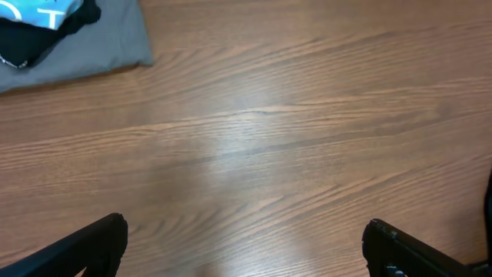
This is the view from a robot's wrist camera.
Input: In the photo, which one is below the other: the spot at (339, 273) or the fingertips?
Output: The spot at (339, 273) appears below the fingertips in the photo.
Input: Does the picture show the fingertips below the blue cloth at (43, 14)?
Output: Yes.
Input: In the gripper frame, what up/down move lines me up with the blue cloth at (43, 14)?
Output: The gripper's vertical error to the blue cloth at (43, 14), expressed in its own frame, is 3.0 inches up.
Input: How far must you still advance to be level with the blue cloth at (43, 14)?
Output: Approximately 11.1 inches.
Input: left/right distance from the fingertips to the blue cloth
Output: 10.2 inches to the left to line up with the blue cloth.
